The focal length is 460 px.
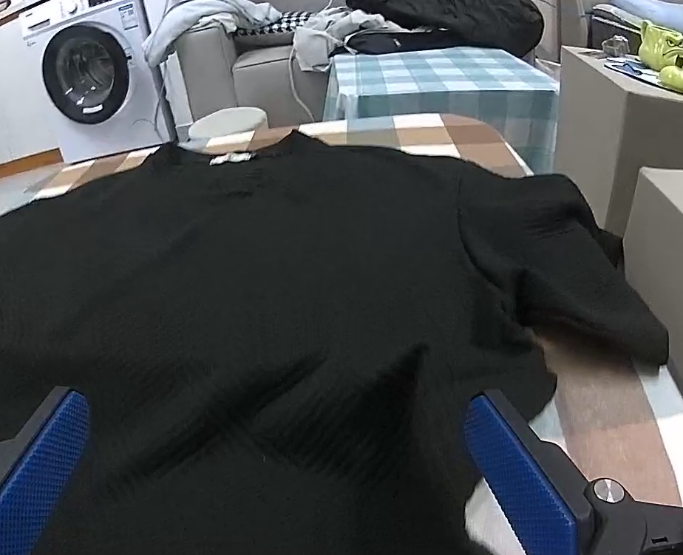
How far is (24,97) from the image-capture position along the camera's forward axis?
1.880 metres

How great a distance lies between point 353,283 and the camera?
0.332 m

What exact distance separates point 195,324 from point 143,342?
0.039 metres

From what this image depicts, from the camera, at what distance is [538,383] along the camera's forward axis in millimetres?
210

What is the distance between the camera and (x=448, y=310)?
296 millimetres

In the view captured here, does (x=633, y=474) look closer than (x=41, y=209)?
Yes

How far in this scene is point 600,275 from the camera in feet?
1.048

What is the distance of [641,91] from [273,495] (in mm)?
756

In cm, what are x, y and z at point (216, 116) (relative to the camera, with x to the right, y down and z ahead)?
(-46.9, -62.1, 163.1)

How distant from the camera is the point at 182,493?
0.218 m

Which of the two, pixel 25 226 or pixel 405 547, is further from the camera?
pixel 25 226

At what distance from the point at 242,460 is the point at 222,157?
42.9 cm

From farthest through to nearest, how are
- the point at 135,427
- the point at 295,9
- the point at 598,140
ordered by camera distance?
1. the point at 295,9
2. the point at 598,140
3. the point at 135,427

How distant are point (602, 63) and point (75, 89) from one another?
2.226 m

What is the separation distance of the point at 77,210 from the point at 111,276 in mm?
185

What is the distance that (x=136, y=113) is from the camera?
6.372ft

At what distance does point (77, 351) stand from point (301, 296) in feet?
0.547

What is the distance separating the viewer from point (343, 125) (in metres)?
0.603

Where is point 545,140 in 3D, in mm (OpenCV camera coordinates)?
(557, -359, 1103)

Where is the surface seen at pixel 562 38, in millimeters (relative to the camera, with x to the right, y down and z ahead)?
(1407, -1434, 2297)

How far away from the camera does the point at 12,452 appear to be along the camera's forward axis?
0.243ft

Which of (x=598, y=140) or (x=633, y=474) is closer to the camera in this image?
(x=633, y=474)

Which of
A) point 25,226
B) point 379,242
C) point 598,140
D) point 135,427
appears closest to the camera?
point 135,427
